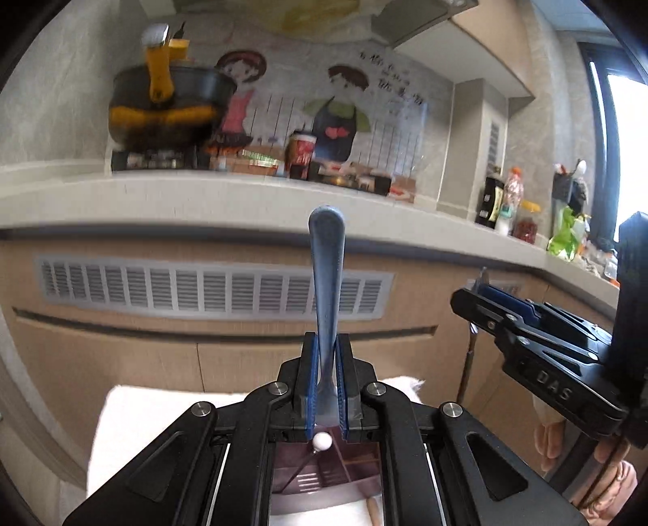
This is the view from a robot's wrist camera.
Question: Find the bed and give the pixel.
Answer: I can't spot any bed.

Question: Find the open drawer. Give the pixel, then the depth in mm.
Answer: The camera can't see the open drawer from here.

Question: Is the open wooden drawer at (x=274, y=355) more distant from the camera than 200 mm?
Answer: I can't find the open wooden drawer in this picture.

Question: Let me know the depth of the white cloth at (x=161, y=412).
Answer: 278 mm

